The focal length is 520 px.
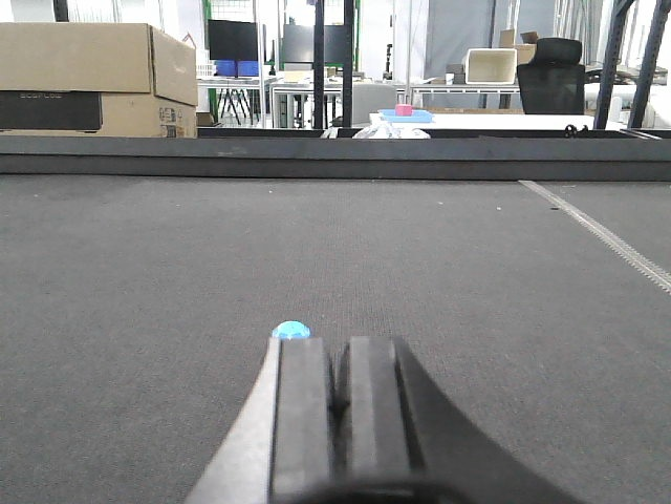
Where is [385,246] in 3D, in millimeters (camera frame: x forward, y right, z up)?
(694, 68, -16)

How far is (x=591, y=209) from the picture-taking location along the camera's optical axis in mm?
886

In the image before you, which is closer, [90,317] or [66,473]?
[66,473]

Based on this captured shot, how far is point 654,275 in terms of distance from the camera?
2.011 feet

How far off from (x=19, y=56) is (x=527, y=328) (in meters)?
1.277

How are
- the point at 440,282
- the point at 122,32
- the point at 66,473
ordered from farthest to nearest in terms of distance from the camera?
1. the point at 122,32
2. the point at 440,282
3. the point at 66,473

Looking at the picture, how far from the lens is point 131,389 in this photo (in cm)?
39.4

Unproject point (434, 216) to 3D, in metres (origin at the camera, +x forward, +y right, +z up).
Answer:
(0.818, 0.157, 0.028)

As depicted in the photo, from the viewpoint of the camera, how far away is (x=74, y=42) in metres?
1.210

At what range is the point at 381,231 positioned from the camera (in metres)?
0.750

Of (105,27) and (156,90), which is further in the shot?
(156,90)

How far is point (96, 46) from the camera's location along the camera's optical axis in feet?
3.975

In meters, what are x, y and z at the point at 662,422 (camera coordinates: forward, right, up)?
(0.363, 0.227, -0.131)

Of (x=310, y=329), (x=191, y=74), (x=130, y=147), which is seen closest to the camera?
(x=310, y=329)

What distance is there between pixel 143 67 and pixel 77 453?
42.43 inches

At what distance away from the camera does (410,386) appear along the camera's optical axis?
0.093 meters

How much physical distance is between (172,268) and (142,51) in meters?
0.790

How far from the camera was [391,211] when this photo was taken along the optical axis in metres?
0.850

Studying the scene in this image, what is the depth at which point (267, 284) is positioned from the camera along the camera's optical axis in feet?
1.897

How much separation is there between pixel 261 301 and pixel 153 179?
2.188 feet

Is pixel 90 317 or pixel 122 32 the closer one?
pixel 90 317

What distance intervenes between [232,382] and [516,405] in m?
0.210

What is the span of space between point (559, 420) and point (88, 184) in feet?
3.149
